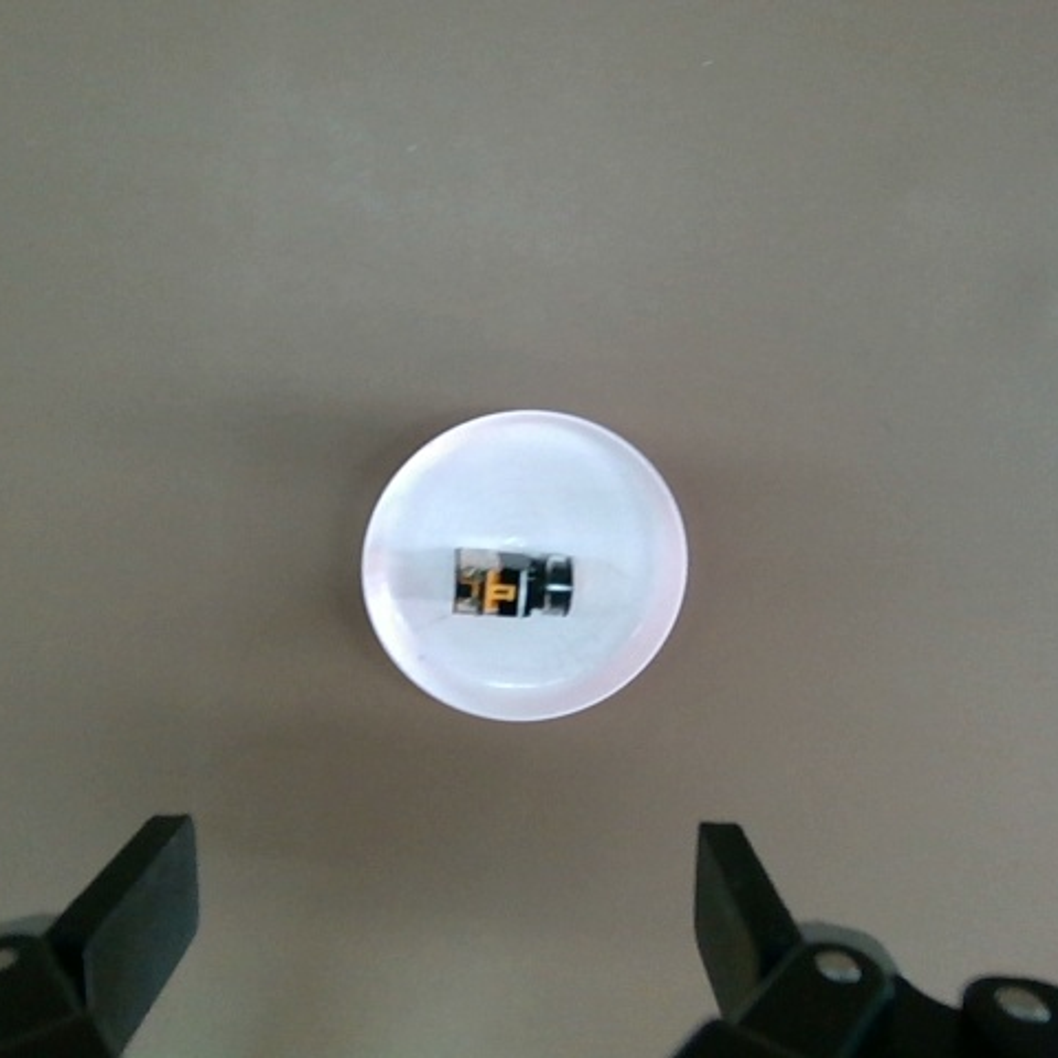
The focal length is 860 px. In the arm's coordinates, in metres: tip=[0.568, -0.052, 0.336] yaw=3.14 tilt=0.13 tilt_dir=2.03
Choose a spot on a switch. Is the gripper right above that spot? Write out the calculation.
Switch: pixel (514, 587)
Spot straight below the gripper: (451, 505)
Offset right in the picture ≈ 0.033 m
Offset up in the picture ≈ -0.040 m
Picture right, in the arm's axes = (cos(yaw), sin(yaw)) = (cos(3.14), sin(3.14)) = (-1.000, 0.002)
Picture up, in the arm's axes = (-sin(yaw), cos(yaw)) = (-0.002, -1.000)
Move = offset right × picture right + offset up × picture up = 0.033 × (-1.000, 0.002) + (-0.040) × (-0.002, -1.000) = (-0.033, 0.040) m
New position = tip + move = (0.568, -0.052) + (-0.033, 0.040) = (0.535, -0.012) m
Length of the move = √((-0.033)² + 0.040²) = 0.052 m
Lined up (within 0.02 m)? 0.052 ≥ 0.02, so no
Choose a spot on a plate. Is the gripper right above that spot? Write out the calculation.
Plate: pixel (439, 640)
Spot straight below the gripper: (451, 505)
Offset right in the picture ≈ -0.009 m
Offset up in the picture ≈ -0.081 m
Picture right, in the arm's axes = (cos(yaw), sin(yaw)) = (cos(3.14), sin(3.14)) = (-1.000, 0.002)
Picture up, in the arm's axes = (-sin(yaw), cos(yaw)) = (-0.002, -1.000)
Move = offset right × picture right + offset up × picture up = -0.009 × (-1.000, 0.002) + (-0.081) × (-0.002, -1.000) = (0.009, 0.081) m
New position = tip + move = (0.568, -0.052) + (0.009, 0.081) = (0.577, 0.029) m
Length of the move = √(0.009² + 0.081²) = 0.081 m
Lined up (within 0.02 m)? 0.081 ≥ 0.02, so no
